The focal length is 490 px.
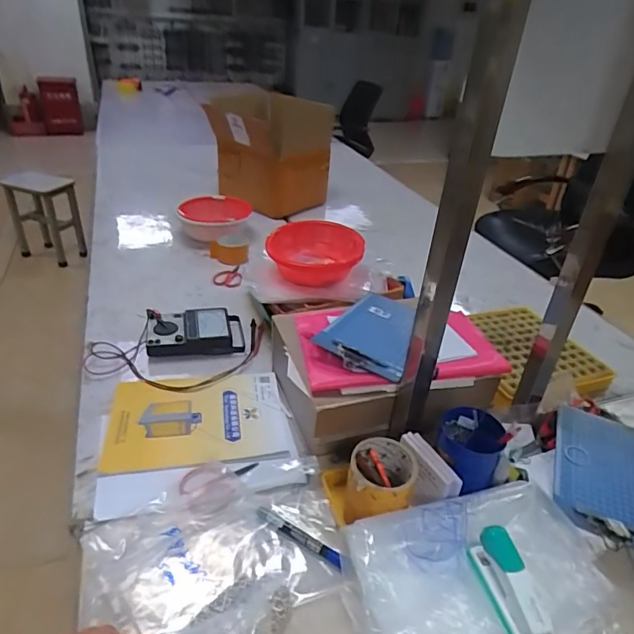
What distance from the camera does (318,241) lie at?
1142 mm

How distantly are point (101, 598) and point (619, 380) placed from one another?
958 mm

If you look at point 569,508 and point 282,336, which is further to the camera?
point 282,336

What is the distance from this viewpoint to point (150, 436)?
783 millimetres

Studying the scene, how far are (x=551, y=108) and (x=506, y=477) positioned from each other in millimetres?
480

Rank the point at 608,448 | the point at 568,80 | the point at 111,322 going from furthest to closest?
1. the point at 111,322
2. the point at 608,448
3. the point at 568,80

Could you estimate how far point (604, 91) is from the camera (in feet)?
1.706

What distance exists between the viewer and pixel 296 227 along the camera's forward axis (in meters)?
1.132

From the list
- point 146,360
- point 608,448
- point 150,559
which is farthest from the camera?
point 146,360

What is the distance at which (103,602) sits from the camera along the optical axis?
56.7 cm

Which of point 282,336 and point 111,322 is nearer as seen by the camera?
point 282,336

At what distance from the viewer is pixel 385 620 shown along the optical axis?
51.3 centimetres

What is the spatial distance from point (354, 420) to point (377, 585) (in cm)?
22.7

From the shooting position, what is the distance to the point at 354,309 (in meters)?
0.876

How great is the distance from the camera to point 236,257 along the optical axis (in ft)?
4.349

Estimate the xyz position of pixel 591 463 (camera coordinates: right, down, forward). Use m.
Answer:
(0.402, 0.214, 0.712)

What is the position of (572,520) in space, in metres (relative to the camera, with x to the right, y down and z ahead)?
(0.337, 0.269, 0.641)

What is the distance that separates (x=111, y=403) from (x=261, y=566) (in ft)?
1.292

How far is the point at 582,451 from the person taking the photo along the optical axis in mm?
725

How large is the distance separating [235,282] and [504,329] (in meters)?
0.678

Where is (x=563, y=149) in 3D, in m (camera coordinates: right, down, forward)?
(0.305, -0.207, 0.601)

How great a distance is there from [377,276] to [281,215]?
2.626 ft
